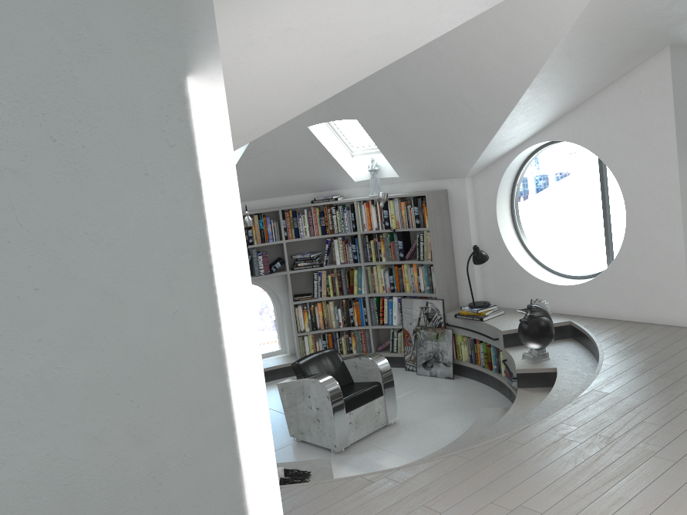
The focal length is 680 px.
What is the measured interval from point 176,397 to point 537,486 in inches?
82.9

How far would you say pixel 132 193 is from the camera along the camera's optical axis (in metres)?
2.40

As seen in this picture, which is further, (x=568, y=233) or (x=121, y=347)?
(x=568, y=233)

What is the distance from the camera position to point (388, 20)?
11.4 feet

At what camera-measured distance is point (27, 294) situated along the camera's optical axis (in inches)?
86.1

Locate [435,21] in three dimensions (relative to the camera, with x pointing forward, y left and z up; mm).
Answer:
(3692, -502, 1289)

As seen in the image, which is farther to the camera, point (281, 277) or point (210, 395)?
point (281, 277)

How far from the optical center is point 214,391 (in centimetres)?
264

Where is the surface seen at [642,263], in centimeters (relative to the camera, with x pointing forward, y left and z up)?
(629, -274, -5)

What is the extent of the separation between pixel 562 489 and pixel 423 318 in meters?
4.25

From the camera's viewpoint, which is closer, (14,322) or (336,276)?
(14,322)

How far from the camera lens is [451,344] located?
7556 millimetres

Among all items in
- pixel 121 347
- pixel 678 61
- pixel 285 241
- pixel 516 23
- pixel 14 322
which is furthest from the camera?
pixel 285 241

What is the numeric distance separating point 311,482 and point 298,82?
7.53ft

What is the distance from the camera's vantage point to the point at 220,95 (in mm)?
2604

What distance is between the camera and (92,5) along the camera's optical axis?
2281mm

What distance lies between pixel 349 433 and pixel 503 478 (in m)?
2.46

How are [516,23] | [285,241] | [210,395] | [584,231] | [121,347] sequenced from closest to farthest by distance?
[121,347] < [210,395] < [516,23] < [285,241] < [584,231]

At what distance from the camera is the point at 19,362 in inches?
85.9

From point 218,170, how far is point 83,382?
90cm

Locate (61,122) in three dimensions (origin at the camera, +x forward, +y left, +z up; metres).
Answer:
(2.23, 0.93, 0.45)

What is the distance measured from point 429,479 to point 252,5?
8.77 ft

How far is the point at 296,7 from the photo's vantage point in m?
3.04
